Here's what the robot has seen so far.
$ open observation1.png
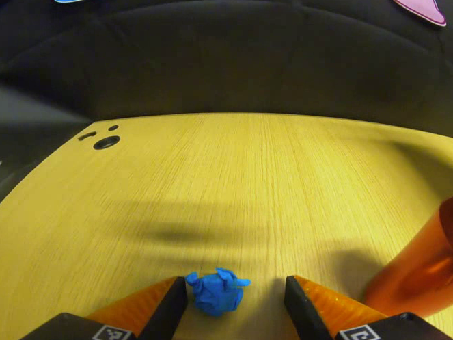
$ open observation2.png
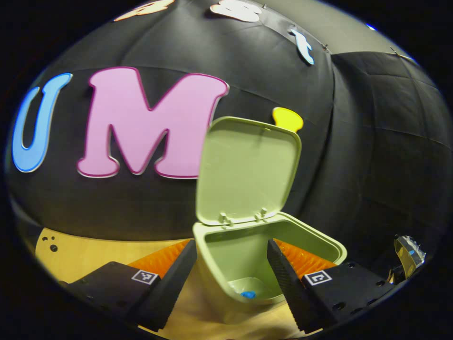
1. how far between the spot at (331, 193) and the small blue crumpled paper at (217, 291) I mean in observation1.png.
From the spot at (331, 193) to the small blue crumpled paper at (217, 291) it is 17.0 cm.
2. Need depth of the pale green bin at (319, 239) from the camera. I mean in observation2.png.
The camera is separated from the pale green bin at (319, 239) by 21.6 cm.
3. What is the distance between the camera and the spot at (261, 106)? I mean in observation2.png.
The picture puts the spot at (261, 106) at a depth of 41.1 cm.
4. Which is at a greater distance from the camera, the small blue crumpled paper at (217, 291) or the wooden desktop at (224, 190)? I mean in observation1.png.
From the camera's viewpoint, the farther of the small blue crumpled paper at (217, 291) and the wooden desktop at (224, 190) is the wooden desktop.
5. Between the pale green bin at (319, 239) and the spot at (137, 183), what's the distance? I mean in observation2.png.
The distance of the pale green bin at (319, 239) from the spot at (137, 183) is about 43.9 cm.
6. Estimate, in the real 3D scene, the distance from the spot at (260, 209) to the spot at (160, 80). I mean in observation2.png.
The Euclidean distance from the spot at (260, 209) to the spot at (160, 80) measures 39.9 cm.
